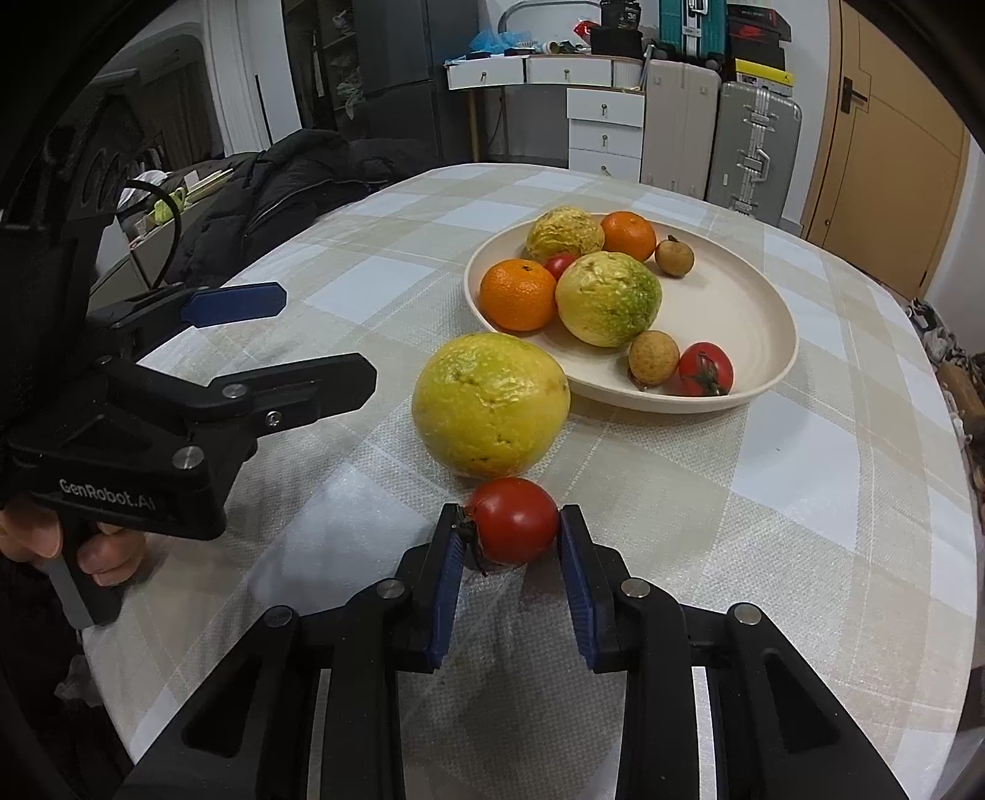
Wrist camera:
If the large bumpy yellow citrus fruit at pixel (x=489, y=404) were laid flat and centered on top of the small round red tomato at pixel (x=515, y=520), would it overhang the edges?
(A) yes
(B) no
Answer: A
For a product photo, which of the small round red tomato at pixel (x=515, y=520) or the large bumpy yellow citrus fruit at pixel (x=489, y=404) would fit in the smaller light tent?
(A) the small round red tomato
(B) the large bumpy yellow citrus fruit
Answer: A
